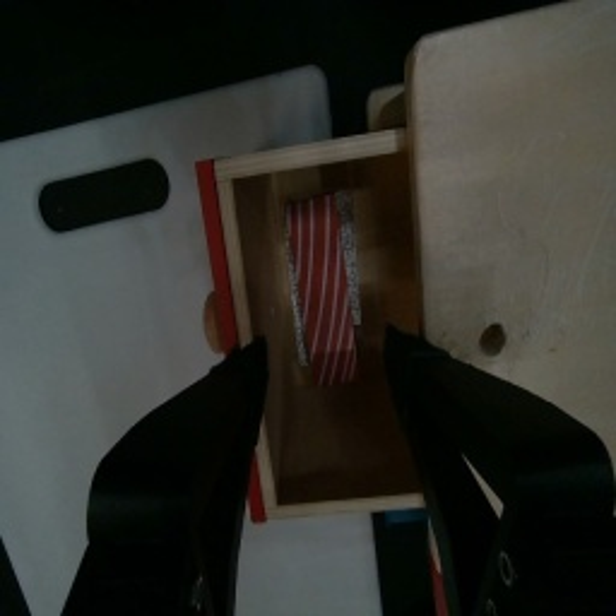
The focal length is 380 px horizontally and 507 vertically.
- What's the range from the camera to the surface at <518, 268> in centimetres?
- 11.2 centimeters
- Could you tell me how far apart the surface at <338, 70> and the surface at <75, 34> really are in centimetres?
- 13.0 centimeters
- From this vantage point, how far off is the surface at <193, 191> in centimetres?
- 19.8 centimeters
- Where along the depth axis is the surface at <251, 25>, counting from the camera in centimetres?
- 18.1 centimeters
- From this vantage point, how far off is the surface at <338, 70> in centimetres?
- 18.4 centimeters
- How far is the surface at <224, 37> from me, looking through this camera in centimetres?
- 18.2 centimeters
